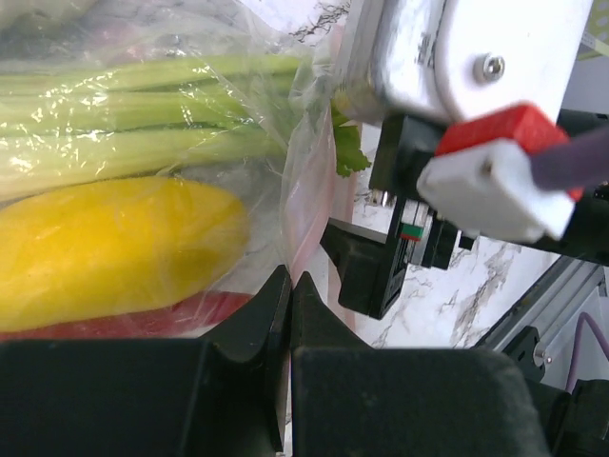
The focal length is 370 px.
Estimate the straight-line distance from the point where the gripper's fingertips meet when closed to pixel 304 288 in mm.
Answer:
33

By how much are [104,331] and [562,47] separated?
203mm

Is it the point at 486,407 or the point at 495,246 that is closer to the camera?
the point at 486,407

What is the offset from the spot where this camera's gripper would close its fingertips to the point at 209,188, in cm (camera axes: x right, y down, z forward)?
(-4.6, -4.3, 5.3)

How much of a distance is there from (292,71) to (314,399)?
22.1cm

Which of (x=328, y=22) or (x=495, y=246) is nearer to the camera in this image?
(x=328, y=22)

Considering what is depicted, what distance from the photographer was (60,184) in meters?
0.169

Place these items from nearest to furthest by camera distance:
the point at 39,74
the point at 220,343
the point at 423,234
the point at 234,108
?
the point at 220,343, the point at 423,234, the point at 39,74, the point at 234,108

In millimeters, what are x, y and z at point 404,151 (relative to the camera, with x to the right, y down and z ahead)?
(20, -17, 77)

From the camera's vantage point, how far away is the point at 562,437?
0.310 m

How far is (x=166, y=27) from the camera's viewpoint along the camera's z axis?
202mm

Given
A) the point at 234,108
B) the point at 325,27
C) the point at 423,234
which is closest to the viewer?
the point at 423,234

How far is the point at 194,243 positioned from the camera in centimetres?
19.5

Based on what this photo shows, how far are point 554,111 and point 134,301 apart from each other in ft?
0.580

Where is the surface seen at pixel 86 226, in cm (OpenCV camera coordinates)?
(-10.0, -0.3, 16.7)

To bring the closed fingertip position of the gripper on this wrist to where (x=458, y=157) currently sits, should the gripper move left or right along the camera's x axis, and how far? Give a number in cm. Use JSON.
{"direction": "right", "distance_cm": 3.3}

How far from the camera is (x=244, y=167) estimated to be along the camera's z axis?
22.2 cm

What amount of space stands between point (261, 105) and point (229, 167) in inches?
1.63

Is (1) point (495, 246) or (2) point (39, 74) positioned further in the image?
(1) point (495, 246)

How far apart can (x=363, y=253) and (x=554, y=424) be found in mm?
313

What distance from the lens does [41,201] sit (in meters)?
0.161

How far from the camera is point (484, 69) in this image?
6.9 cm

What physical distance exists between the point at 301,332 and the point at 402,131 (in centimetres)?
4.8

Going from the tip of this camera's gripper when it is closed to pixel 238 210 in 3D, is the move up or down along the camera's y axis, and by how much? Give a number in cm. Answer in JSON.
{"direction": "up", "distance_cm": 3.1}

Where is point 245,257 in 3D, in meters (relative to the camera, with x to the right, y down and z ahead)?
(-0.037, 0.015, 0.224)

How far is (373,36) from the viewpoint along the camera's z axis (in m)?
0.074

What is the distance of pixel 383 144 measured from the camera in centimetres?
8.2
